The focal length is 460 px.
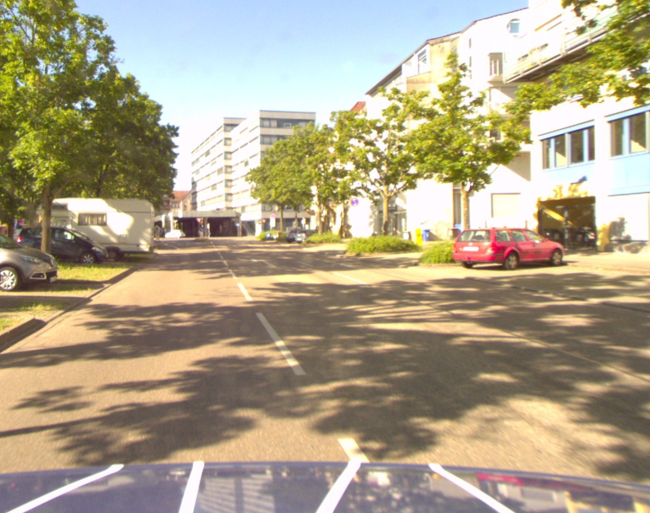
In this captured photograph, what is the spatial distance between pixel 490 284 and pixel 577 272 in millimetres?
4612

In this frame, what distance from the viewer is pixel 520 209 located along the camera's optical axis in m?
43.0

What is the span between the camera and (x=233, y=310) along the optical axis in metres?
9.30

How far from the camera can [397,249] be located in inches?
1132

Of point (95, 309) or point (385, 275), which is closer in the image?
point (95, 309)

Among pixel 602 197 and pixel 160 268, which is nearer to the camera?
pixel 160 268

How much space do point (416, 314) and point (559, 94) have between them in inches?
332

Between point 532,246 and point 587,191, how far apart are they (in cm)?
885

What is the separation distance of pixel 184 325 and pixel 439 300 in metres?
6.18

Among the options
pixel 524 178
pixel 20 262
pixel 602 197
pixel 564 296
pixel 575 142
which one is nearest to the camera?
pixel 20 262

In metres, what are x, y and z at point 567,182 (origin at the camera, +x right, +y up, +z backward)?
(11.10, 3.68, -26.36)

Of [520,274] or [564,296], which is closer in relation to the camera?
[564,296]

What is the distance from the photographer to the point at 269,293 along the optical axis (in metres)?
11.7

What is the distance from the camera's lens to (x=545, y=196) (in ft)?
90.4

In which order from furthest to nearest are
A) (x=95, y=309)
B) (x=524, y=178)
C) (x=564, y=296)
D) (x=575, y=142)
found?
(x=524, y=178)
(x=575, y=142)
(x=564, y=296)
(x=95, y=309)

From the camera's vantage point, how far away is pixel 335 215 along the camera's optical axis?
64.0m

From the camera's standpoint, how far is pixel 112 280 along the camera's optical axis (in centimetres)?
1295

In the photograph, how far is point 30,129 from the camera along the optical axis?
1295cm

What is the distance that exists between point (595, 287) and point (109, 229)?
17438 millimetres

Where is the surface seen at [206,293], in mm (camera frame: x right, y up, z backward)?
(-3077, -969, -11399)

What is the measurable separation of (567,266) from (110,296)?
1602 cm

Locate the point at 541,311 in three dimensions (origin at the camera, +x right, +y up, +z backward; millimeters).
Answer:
(3976, -1047, -10661)

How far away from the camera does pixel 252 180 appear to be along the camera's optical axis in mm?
63992
